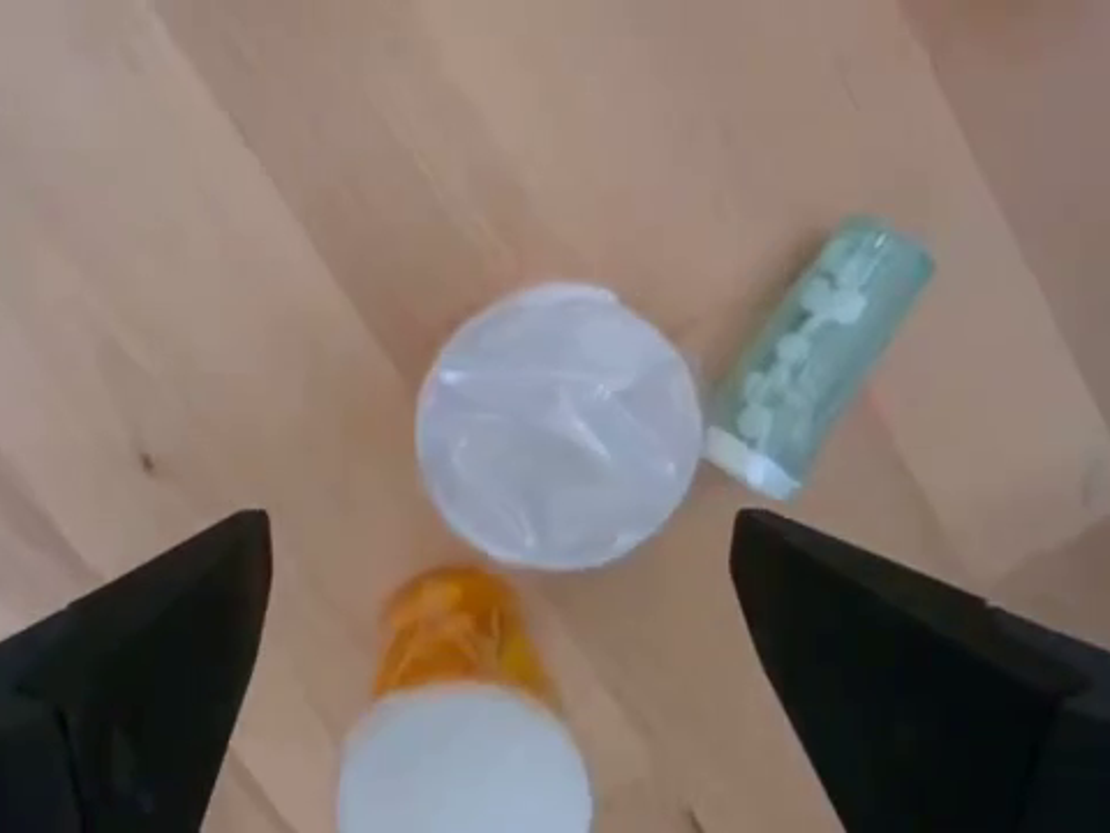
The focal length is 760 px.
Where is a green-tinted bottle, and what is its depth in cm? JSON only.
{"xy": [810, 348], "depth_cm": 16.8}
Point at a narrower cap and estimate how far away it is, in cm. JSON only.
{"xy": [463, 709], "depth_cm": 12.9}
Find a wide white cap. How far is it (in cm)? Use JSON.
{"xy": [556, 454], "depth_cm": 11.9}
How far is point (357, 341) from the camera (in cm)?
18.3
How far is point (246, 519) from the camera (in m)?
0.10
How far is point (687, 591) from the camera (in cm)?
19.5
